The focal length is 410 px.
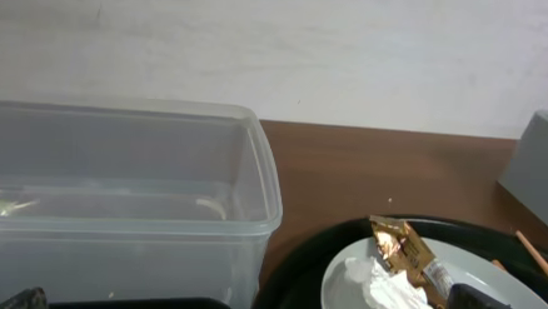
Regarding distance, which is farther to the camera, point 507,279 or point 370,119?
point 370,119

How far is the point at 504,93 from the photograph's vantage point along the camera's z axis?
0.677 metres

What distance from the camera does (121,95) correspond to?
59.6 cm

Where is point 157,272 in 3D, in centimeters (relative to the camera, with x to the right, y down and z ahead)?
(-7.1, 7.1, 24.0)

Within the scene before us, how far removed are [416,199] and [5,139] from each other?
0.448 metres

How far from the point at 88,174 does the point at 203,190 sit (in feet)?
0.381

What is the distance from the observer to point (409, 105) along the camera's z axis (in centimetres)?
66.5

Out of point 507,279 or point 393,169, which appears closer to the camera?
point 507,279

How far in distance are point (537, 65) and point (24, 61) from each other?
773mm

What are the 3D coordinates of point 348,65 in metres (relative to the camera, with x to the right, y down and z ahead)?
(0.111, -0.133, 0.621)

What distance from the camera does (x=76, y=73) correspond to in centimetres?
57.1

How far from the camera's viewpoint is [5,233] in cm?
21.1

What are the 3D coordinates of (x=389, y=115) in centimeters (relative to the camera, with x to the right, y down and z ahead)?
(18.5, -6.2, 66.9)

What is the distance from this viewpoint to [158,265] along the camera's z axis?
0.237 meters

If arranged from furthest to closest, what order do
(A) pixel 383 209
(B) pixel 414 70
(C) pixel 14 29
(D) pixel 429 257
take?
1. (B) pixel 414 70
2. (C) pixel 14 29
3. (A) pixel 383 209
4. (D) pixel 429 257

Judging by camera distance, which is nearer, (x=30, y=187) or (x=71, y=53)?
(x=30, y=187)

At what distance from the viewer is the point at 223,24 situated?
568 millimetres

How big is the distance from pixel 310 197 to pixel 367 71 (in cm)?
25.7

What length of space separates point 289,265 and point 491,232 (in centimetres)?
21.8

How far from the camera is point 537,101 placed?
693 mm

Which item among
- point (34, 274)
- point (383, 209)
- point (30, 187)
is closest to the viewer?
point (34, 274)

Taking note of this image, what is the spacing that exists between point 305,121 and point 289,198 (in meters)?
0.223

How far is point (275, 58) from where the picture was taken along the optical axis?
60.1 centimetres
